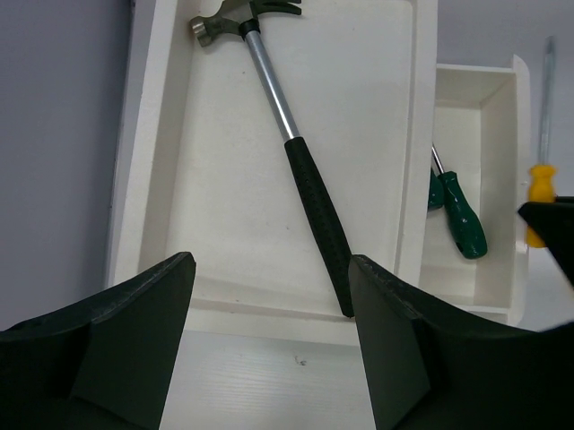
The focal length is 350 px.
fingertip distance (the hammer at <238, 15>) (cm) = 19.4
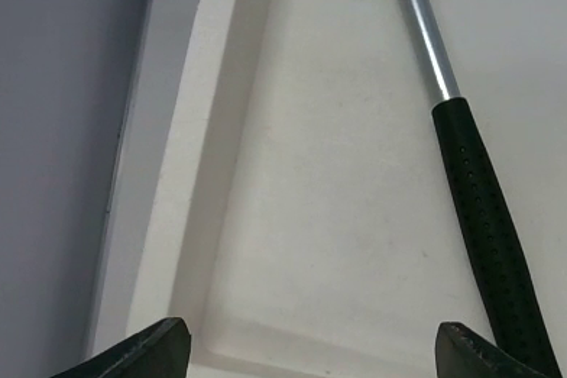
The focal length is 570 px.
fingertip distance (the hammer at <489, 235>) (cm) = 10.1
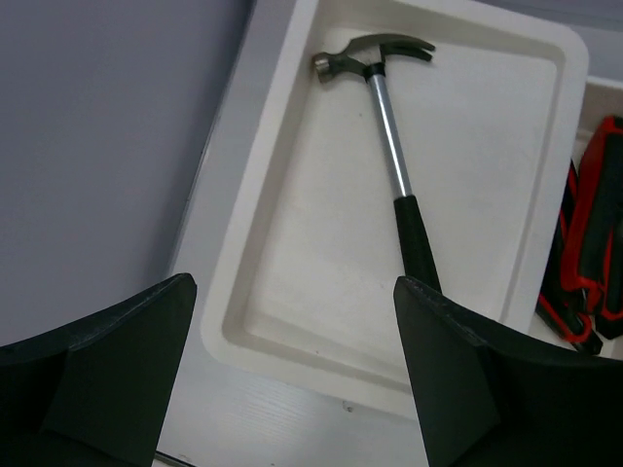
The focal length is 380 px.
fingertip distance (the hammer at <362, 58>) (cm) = 18.6
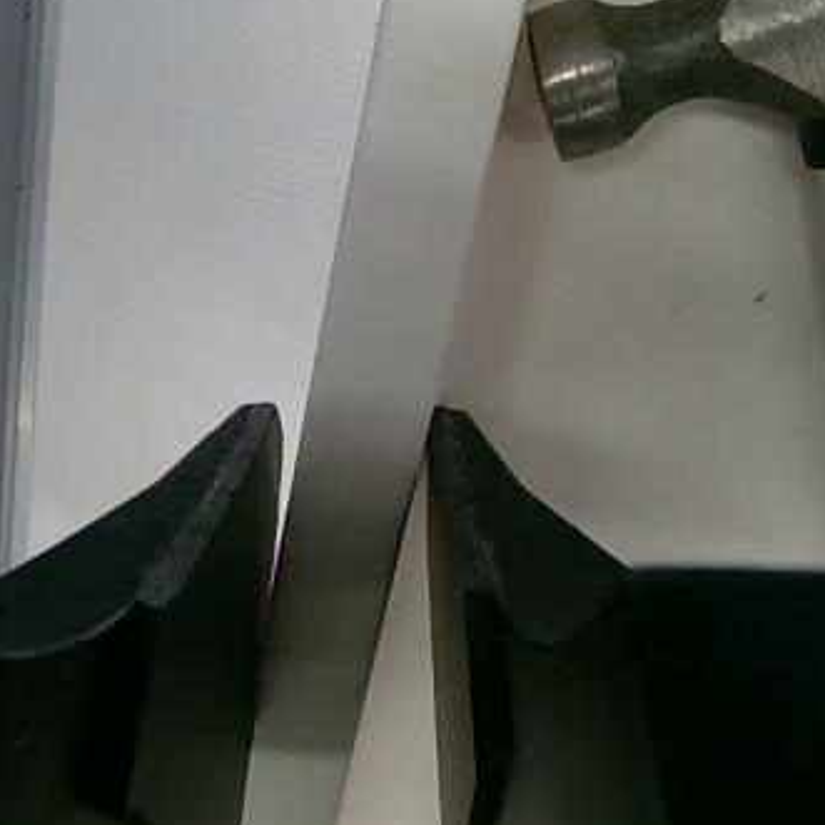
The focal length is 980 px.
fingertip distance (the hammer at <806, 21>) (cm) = 8.4
